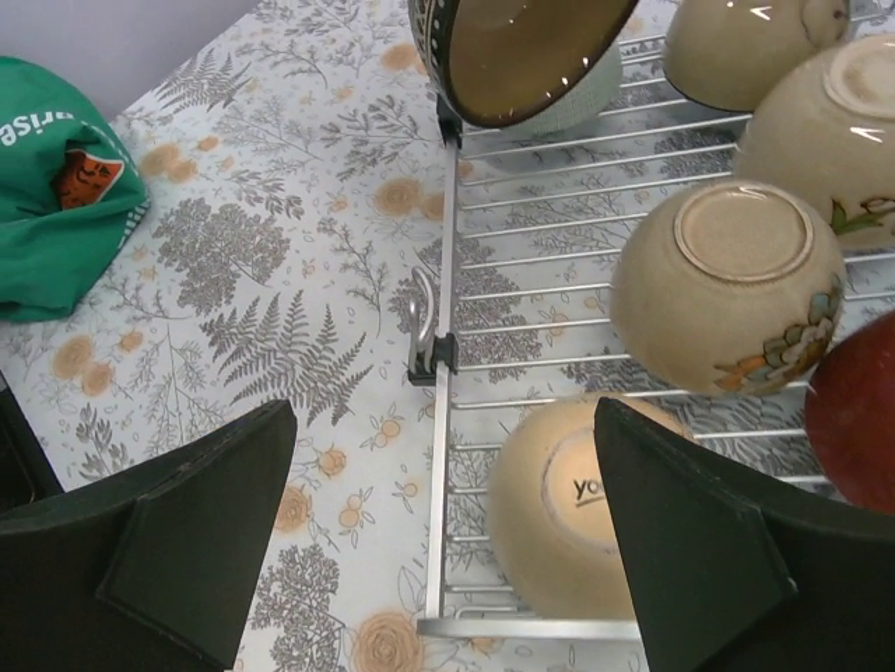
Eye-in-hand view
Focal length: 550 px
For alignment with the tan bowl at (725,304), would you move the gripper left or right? right
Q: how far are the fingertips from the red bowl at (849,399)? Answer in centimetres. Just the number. 19
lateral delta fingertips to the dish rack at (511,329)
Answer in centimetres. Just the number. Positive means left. -4
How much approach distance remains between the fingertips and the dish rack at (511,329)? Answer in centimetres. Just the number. 16
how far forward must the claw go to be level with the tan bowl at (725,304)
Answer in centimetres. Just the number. 8
